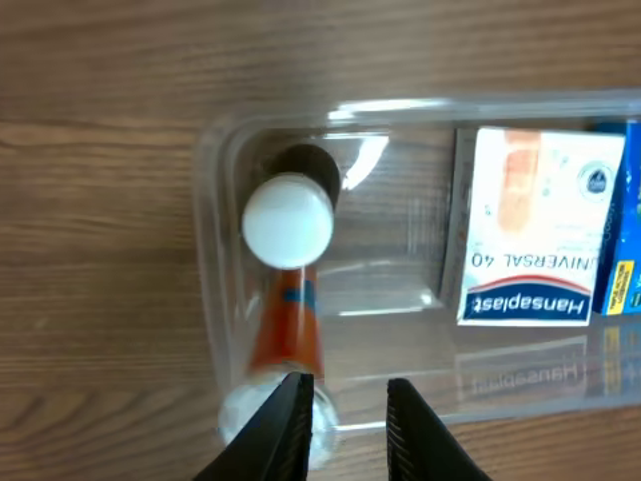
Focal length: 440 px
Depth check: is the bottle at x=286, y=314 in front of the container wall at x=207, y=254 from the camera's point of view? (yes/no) yes
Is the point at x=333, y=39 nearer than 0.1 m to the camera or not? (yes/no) no
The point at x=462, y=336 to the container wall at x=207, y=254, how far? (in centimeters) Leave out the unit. 17.1
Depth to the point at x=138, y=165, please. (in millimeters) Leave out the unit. 246
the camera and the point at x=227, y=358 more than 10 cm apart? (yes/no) yes
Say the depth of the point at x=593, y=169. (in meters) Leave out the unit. 0.215
